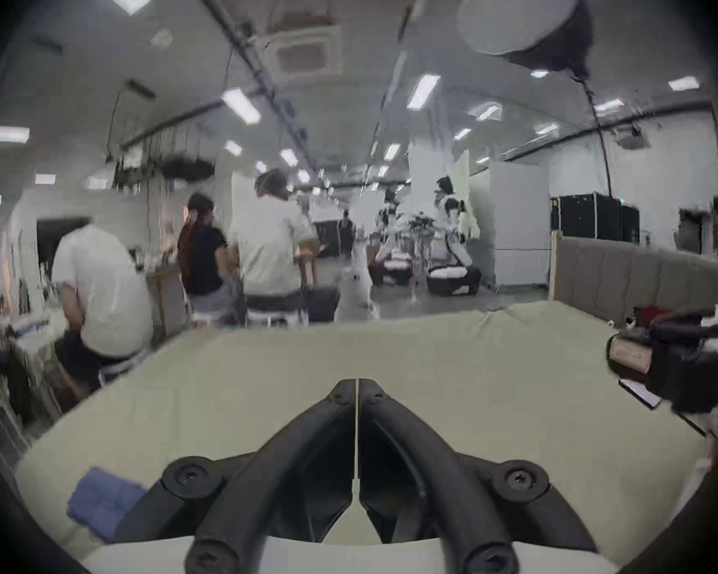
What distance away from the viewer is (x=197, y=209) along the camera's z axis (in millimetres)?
1180

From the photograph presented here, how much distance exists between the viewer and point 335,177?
7389 mm

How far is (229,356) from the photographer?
2.436ft

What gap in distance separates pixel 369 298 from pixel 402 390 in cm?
253.5

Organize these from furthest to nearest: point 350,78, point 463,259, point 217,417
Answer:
1. point 350,78
2. point 463,259
3. point 217,417

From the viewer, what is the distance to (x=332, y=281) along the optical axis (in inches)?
169.14

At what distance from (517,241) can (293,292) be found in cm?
296.1

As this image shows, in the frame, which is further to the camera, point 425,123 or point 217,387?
point 425,123

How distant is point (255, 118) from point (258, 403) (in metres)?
4.995

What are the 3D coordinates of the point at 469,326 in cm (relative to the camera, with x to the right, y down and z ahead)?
(44.4, 16.1, 87.0)

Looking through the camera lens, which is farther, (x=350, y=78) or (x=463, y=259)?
(x=350, y=78)

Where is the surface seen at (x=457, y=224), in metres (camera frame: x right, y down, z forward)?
(1.239, -0.781, 2.727)

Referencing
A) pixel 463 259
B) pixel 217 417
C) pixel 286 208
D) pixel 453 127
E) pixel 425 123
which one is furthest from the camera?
pixel 453 127

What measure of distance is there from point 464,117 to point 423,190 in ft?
10.750

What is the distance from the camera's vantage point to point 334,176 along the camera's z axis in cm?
738.4

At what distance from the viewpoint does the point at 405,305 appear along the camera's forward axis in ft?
8.759

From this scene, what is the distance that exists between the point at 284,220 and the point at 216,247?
1.616ft

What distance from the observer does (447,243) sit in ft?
9.459

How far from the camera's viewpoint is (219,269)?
1.308 m

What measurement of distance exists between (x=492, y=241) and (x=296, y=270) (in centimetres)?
270.9

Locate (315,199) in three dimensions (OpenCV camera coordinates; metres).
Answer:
(-1.459, -2.935, 7.489)

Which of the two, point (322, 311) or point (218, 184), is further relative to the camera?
point (218, 184)

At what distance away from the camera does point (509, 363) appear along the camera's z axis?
1.909 ft
